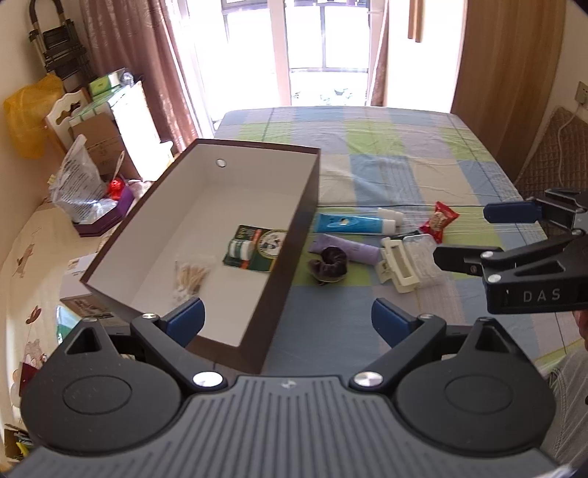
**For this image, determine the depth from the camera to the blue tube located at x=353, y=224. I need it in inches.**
18

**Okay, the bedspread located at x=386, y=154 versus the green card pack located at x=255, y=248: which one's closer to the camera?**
green card pack

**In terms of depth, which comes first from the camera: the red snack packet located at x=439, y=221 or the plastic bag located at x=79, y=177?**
red snack packet

